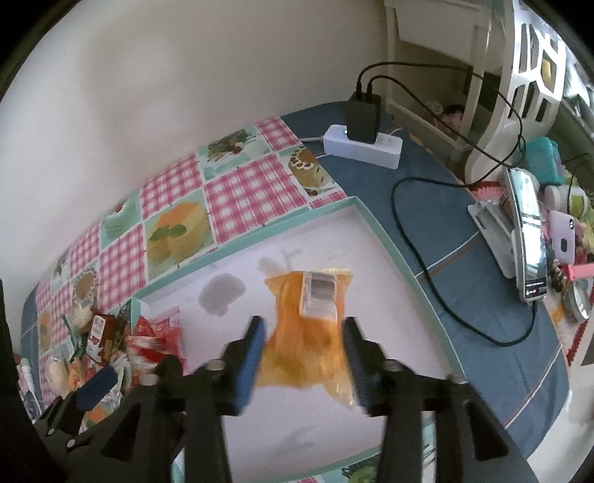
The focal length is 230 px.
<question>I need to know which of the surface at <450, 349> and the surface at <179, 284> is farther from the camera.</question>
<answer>The surface at <179, 284>.</answer>
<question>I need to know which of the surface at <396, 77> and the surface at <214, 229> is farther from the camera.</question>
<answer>The surface at <396, 77>.</answer>
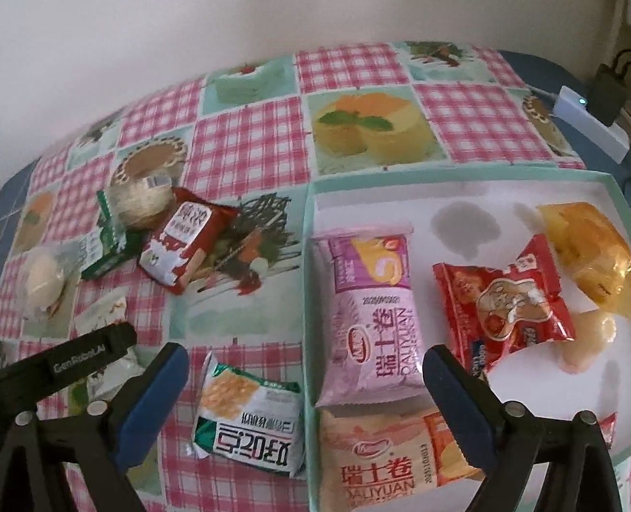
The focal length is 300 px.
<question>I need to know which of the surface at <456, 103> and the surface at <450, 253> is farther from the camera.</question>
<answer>The surface at <456, 103>.</answer>
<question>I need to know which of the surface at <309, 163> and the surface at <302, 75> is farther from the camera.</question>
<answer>The surface at <302, 75>.</answer>
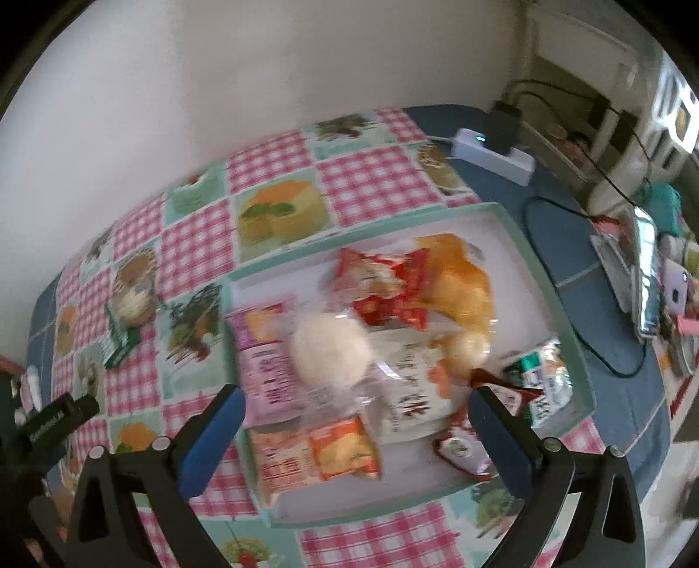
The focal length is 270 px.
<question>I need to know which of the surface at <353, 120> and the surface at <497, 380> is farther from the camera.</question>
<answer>The surface at <353, 120>.</answer>
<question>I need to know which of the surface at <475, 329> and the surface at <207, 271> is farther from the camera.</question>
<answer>The surface at <207, 271>.</answer>
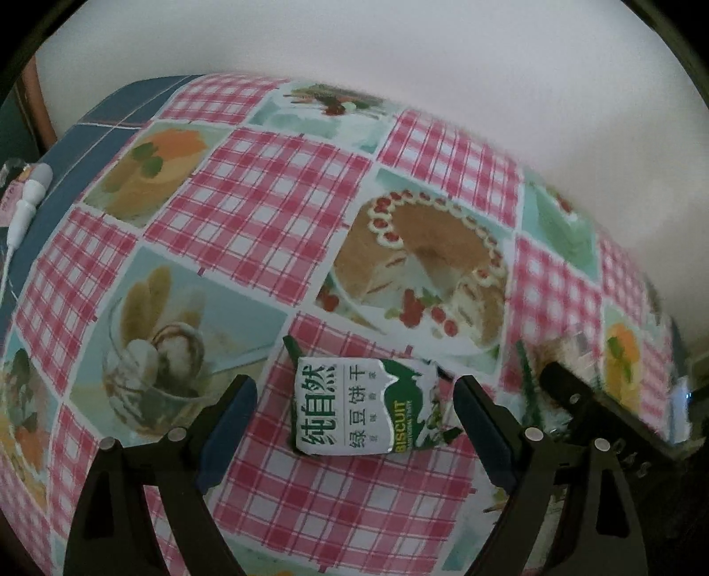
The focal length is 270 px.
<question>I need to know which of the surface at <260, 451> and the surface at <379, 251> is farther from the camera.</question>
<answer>The surface at <379, 251>.</answer>
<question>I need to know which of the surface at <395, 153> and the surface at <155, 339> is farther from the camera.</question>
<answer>The surface at <395, 153>.</answer>
